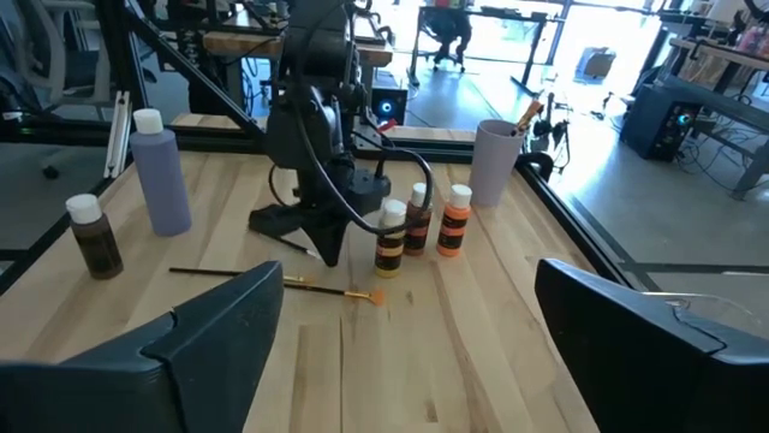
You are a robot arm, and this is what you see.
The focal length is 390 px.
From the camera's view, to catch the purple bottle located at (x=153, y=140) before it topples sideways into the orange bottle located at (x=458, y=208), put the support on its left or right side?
Right.
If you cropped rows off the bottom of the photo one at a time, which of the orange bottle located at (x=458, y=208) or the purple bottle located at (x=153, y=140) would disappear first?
The orange bottle.
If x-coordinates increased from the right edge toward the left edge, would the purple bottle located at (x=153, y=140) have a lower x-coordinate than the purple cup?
No.
